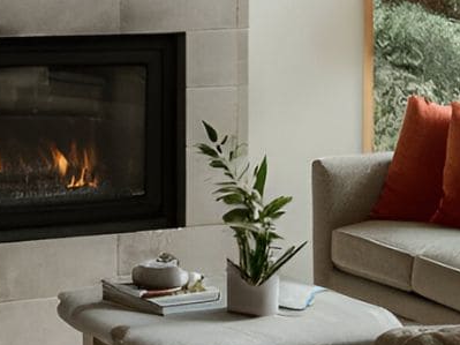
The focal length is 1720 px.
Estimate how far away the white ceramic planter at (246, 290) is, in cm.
427.0
